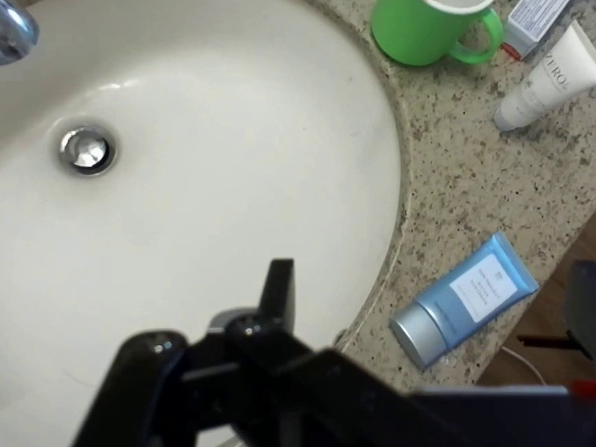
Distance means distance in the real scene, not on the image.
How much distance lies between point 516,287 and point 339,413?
1.096 feet

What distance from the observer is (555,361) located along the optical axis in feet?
4.37

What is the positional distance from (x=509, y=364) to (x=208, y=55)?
117.4 centimetres

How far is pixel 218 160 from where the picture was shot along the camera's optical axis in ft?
1.53

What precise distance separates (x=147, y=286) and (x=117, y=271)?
0.03m

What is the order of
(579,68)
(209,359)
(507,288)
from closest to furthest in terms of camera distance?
(209,359) < (579,68) < (507,288)

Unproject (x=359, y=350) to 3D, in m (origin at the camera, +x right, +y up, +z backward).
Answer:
(0.044, -0.091, -0.360)

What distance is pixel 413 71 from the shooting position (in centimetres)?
41.8

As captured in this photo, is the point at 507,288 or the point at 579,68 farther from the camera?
the point at 507,288

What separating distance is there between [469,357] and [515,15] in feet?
0.94

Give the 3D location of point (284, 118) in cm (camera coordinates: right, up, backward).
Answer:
(-1.1, 9.2, -44.4)

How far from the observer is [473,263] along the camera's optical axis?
37.3 cm

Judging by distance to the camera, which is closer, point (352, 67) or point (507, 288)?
point (507, 288)

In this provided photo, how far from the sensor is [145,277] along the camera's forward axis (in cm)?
46.4

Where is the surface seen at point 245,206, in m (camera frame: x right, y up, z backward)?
(-0.046, 0.016, -0.453)

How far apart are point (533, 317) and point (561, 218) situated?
1031mm

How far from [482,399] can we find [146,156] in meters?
0.44

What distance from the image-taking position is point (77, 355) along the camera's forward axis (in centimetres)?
43.2

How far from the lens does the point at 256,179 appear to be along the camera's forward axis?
0.45 metres

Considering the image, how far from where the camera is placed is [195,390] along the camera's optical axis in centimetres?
11.2

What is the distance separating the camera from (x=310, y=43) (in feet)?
1.42

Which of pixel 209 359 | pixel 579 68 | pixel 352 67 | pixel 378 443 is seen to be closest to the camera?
pixel 378 443
